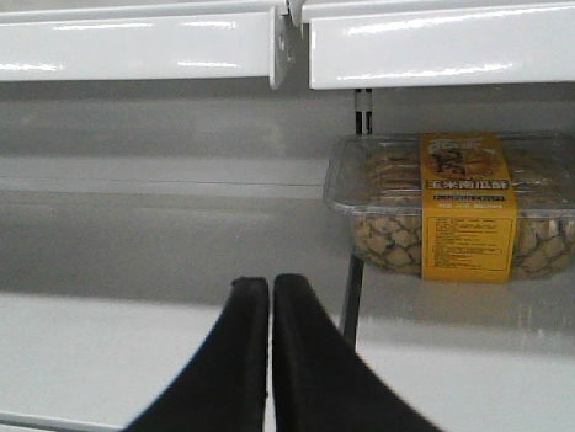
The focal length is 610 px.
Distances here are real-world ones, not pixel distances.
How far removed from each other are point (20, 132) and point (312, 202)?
377 millimetres

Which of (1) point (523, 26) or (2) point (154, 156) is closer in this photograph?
(1) point (523, 26)

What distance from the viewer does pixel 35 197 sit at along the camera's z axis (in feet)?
2.534

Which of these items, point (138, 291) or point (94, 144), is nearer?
point (138, 291)

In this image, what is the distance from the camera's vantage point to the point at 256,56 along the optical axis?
10.98 inches

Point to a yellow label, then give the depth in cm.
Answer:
[469, 206], 50.5 cm

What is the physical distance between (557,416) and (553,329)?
8.8 cm

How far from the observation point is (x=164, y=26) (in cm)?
28.9

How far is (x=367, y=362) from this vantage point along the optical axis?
1.565 feet

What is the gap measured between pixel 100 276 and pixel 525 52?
49.3 cm

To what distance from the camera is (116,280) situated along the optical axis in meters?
0.605

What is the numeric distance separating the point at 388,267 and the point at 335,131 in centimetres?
17.5

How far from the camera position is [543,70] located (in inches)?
8.85

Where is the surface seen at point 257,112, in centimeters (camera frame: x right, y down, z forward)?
(-3.1, -11.5, 66.6)

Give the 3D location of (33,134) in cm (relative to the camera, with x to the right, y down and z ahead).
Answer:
(-31.5, -10.1, 74.2)

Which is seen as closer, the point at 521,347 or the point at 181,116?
the point at 521,347

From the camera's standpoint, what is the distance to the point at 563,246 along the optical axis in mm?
533

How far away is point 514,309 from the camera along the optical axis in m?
0.517
